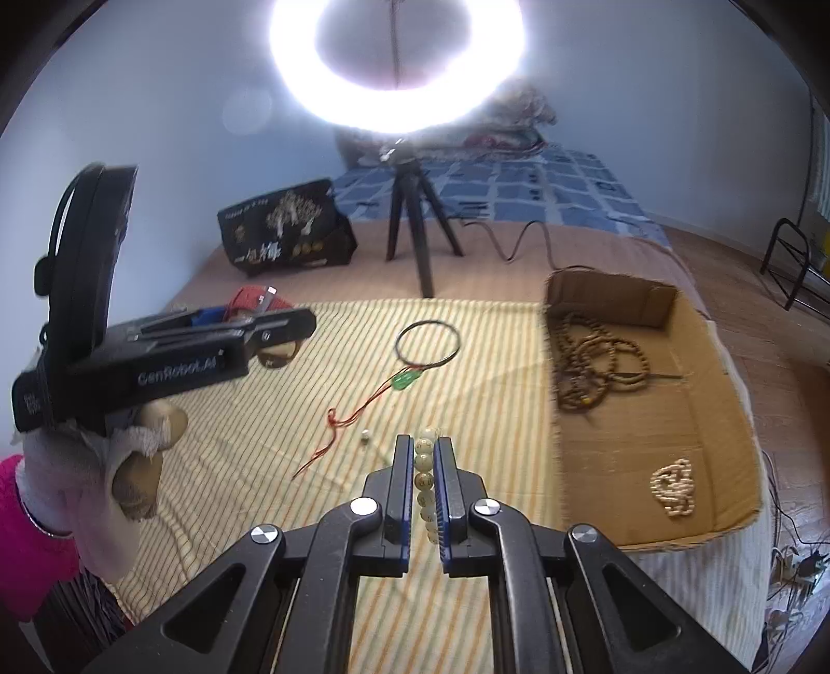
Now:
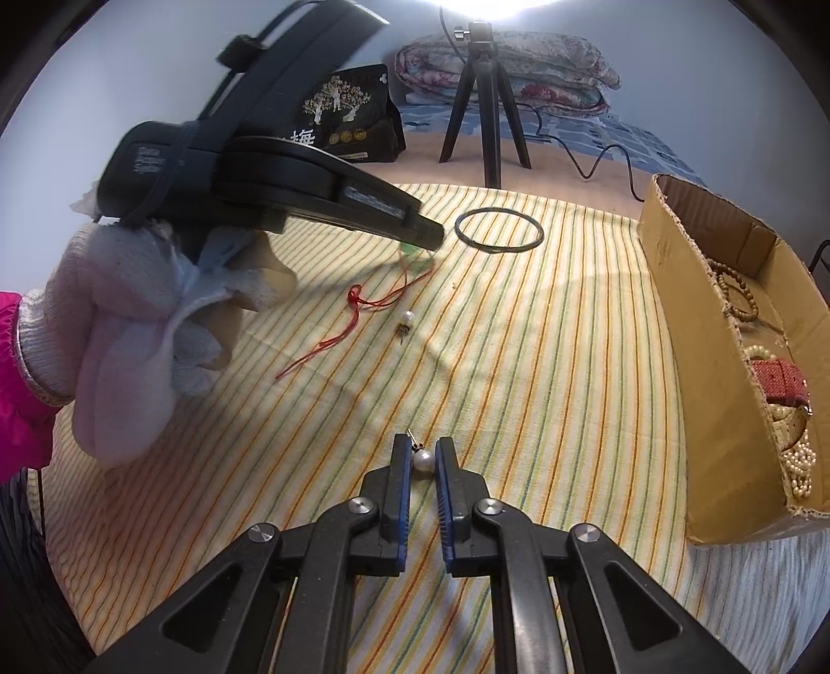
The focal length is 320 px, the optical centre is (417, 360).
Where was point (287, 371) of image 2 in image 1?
[299, 473]
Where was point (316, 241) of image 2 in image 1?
[301, 371]
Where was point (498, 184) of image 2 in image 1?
[431, 290]
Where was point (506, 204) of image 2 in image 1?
[434, 314]
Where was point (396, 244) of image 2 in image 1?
[353, 369]
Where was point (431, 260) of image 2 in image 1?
[379, 381]
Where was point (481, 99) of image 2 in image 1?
[409, 213]
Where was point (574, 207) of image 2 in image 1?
[490, 305]
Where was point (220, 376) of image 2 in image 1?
[255, 477]
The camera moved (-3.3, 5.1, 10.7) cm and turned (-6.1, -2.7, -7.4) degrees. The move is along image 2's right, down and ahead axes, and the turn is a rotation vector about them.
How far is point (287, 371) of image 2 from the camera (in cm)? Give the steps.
In image 1: (299, 473)
Lens distortion: too large to triangulate
Depth ≈ 15.9 cm
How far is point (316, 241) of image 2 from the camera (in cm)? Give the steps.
In image 1: (301, 371)
Lens distortion: too large to triangulate
Depth ≈ 23.8 cm
